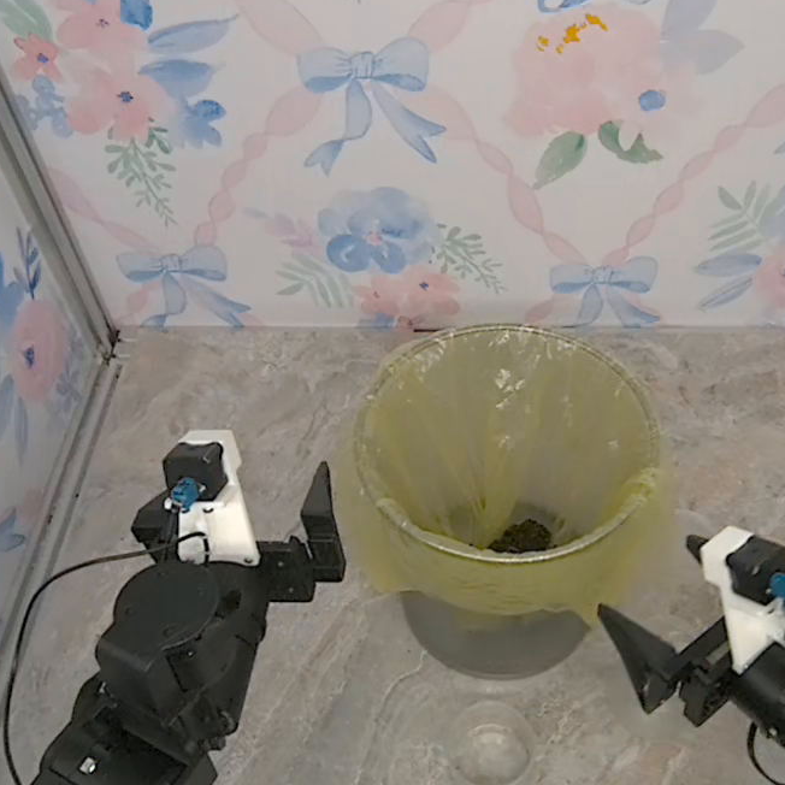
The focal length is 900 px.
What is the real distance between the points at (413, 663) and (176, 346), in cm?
57.6
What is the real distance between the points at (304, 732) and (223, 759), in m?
0.080
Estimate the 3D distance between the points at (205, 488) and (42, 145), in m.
0.693
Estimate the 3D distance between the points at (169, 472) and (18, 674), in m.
0.153
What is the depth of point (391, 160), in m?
1.068
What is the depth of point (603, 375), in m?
0.830
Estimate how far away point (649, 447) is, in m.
0.769
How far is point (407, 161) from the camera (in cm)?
107.1
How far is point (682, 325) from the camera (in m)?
1.267
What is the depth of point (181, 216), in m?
1.131
